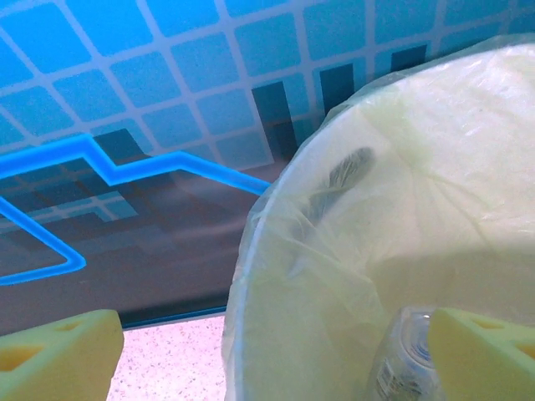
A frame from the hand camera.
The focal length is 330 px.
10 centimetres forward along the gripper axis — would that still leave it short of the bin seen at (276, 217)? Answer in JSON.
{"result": false}

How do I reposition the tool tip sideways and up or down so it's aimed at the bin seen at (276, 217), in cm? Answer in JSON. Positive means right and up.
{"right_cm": 0.2, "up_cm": 0.4}

